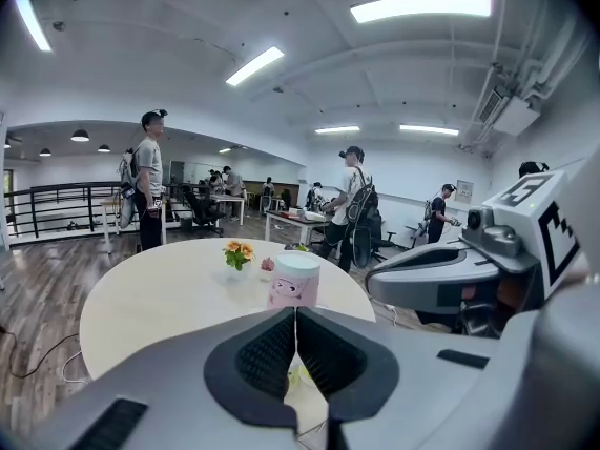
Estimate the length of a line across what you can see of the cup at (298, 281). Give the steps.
True span ≈ 5.3 cm
Endpoints: (272, 278), (319, 285)
Apparent span = √((319 - 272)² + (285 - 278)²) = 48 px
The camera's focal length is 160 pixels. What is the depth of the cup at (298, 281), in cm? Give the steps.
Depth = focal length · true span / apparent span = 160 · 5.3 / 48 = 17.7 cm
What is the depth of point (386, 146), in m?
3.863
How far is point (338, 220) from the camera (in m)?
1.723
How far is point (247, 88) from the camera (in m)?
2.866
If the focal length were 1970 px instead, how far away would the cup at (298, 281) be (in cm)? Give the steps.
Depth = focal length · true span / apparent span = 1970 · 5.3 / 48 = 217.5 cm
